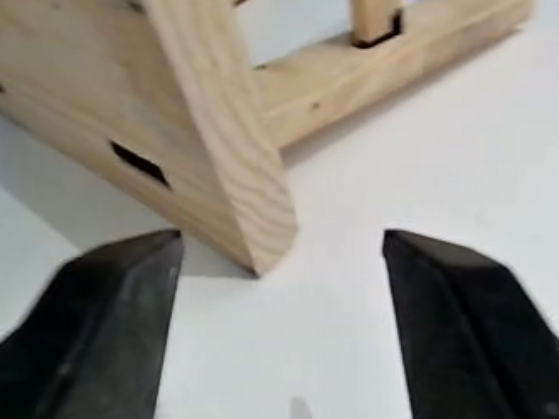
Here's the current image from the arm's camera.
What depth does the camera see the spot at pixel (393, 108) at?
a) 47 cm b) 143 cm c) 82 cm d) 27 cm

d) 27 cm

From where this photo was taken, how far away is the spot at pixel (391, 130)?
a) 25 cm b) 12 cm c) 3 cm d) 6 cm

a) 25 cm

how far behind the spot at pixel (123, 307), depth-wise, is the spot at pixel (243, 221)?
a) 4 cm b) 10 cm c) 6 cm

b) 10 cm

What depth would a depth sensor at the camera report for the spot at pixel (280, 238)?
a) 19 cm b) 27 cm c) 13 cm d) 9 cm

a) 19 cm

